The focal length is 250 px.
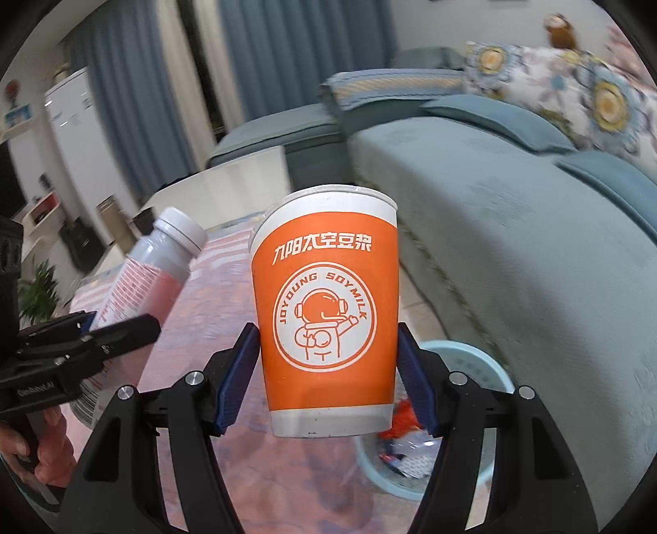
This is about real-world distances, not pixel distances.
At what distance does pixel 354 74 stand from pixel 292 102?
122.9 cm

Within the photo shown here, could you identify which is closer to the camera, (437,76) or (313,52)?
(437,76)

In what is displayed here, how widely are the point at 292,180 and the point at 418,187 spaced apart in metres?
0.890

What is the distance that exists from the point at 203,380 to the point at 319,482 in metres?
0.180

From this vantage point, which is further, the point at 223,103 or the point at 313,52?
the point at 223,103

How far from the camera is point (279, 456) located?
0.610 ft

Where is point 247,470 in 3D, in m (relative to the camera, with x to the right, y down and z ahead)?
(-0.077, 0.195, 0.176)

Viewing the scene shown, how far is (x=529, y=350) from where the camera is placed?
299 mm

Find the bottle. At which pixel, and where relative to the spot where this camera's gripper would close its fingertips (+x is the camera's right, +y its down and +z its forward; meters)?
[152,270], offset (-0.105, -0.034, -0.005)

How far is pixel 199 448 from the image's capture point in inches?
1.79

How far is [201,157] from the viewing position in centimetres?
197.7

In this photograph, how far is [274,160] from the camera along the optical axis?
87.3cm

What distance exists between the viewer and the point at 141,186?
194.4 cm

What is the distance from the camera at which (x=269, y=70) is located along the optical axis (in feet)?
5.364

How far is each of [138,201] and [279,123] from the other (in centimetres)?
168.3

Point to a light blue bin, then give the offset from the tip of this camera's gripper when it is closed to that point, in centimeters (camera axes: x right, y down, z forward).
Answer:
(468, 366), offset (25.2, 14.2, 25.0)

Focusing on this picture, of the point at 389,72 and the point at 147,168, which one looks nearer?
the point at 389,72

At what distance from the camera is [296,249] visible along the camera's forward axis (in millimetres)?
108

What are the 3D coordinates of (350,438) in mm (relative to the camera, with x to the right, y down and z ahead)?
(22, 165, 203)
